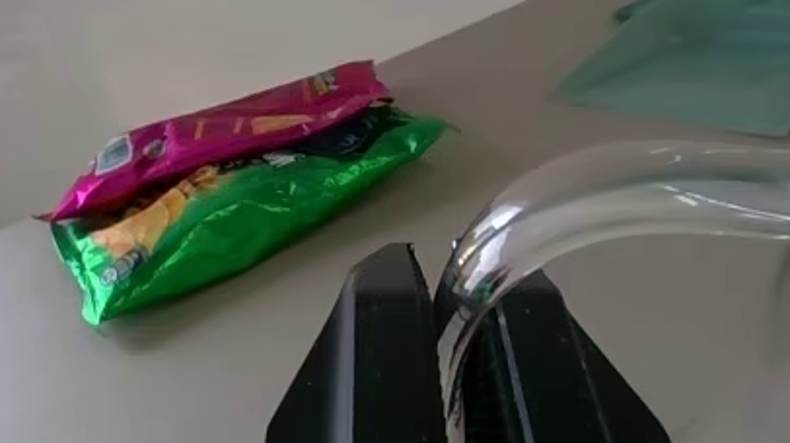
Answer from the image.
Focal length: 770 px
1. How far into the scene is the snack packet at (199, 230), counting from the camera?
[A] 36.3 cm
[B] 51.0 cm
[A] 36.3 cm
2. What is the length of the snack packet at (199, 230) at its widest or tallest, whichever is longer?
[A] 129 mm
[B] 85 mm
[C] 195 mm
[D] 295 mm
[C] 195 mm
